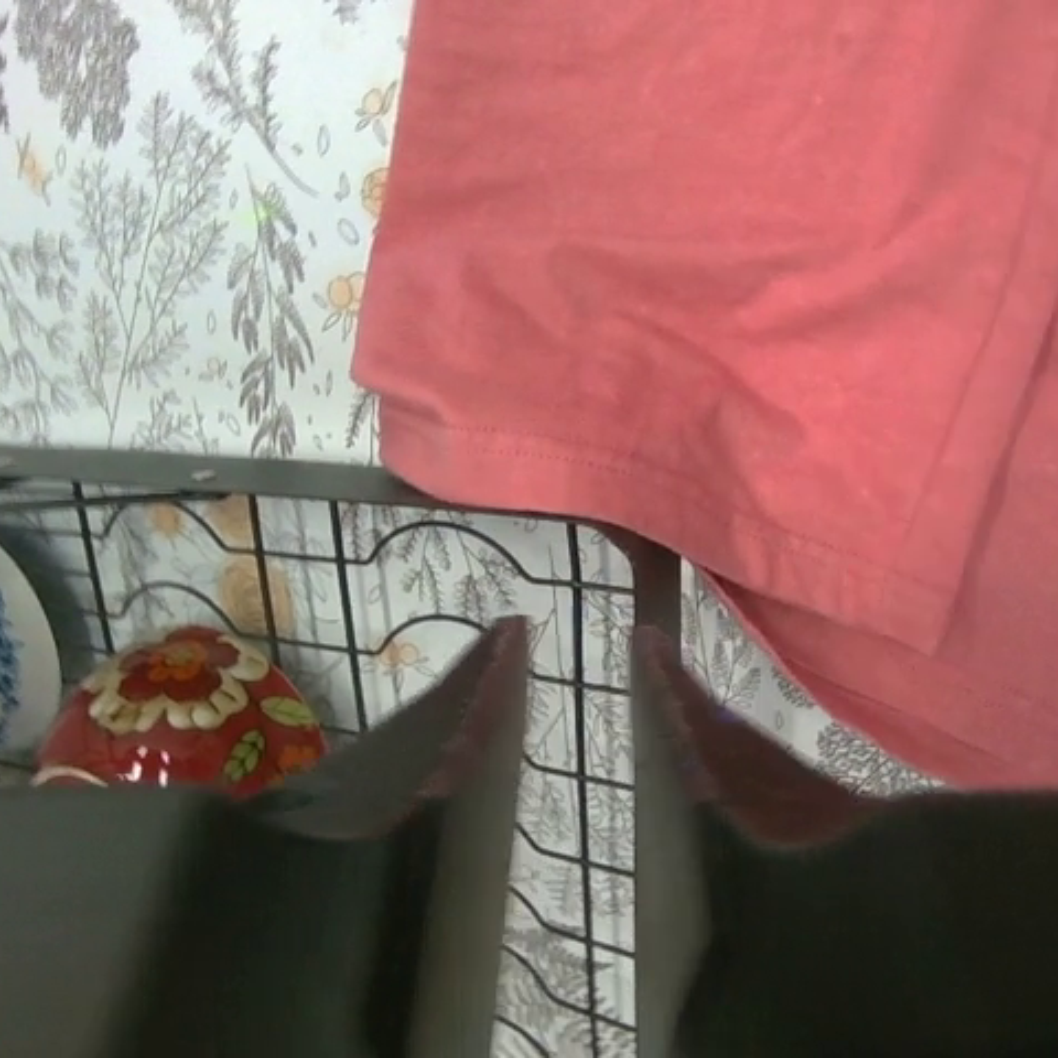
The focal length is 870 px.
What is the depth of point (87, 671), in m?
0.385
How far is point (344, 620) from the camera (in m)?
0.345
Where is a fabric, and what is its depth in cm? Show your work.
Pixel: (721, 309)
Opposite edges: (395, 154), (1042, 328)
Size in the image = sqrt((1042 - 395)^2 + (328 - 154)^2) = 670 px
Real size ≈ 20.1 cm
Depth = focal length * real size / size in the image = 870 * 20.1 / 670 = 26.1 cm
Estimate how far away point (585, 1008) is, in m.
0.343
